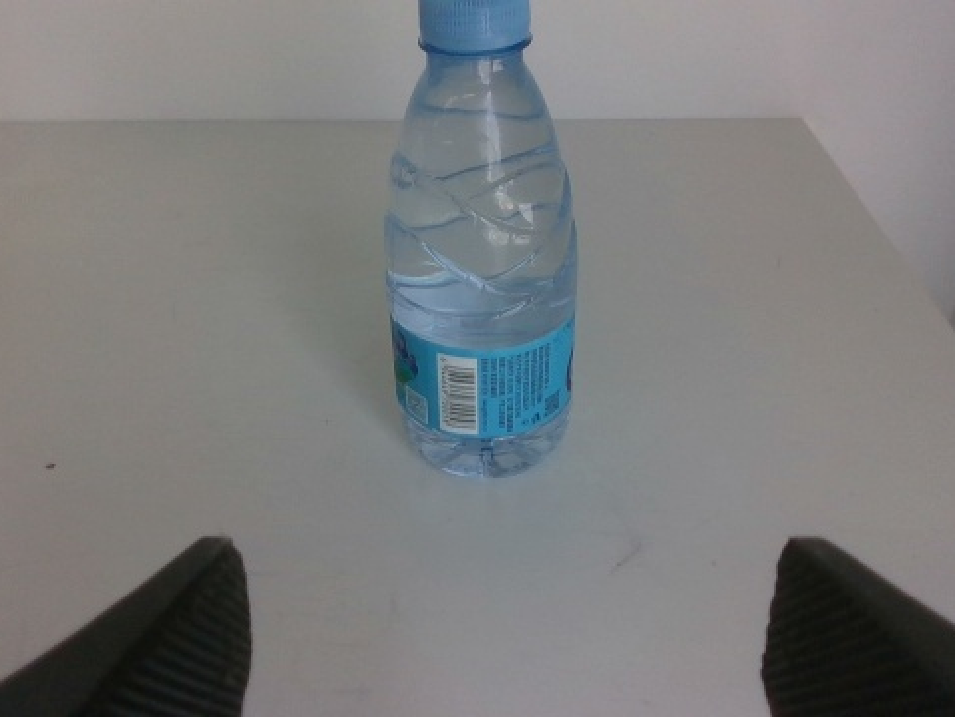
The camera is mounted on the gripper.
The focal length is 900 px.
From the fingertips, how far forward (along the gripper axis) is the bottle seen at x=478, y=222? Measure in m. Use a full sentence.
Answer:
The remaining forward travel before the fingers are even with the bottle seen at x=478, y=222 is 0.164 metres.
